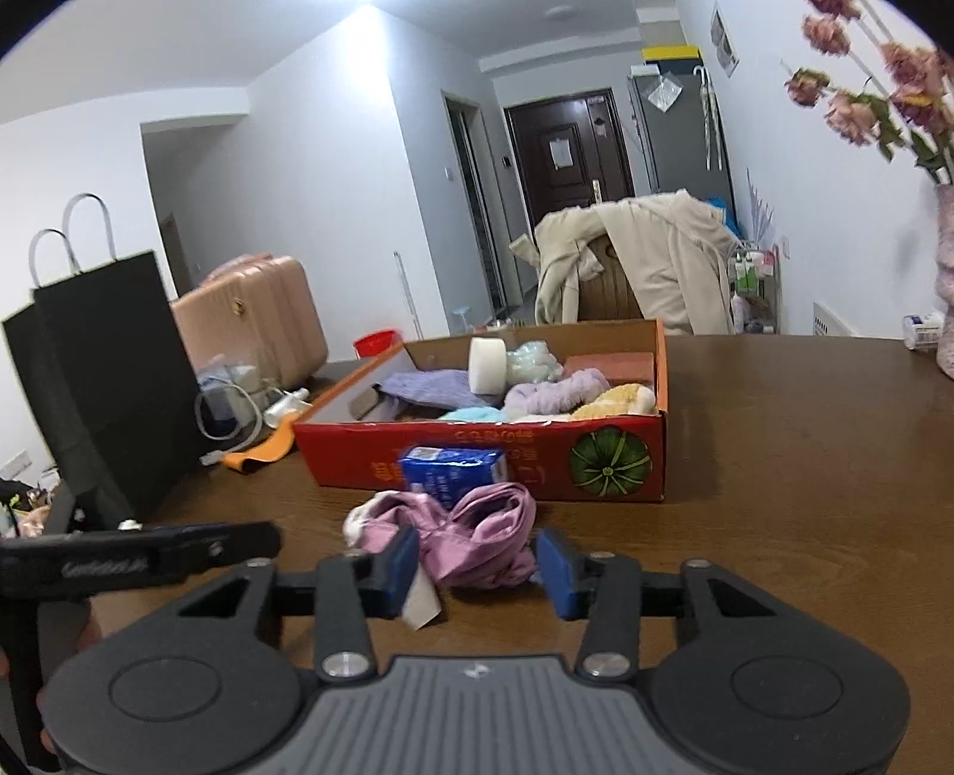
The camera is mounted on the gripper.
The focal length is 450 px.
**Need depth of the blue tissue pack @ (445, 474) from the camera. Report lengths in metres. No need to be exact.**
0.31 m

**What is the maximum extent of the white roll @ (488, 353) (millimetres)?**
60 mm

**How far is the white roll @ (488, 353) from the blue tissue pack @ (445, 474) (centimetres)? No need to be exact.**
19 cm

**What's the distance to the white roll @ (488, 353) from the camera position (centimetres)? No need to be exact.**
46 cm

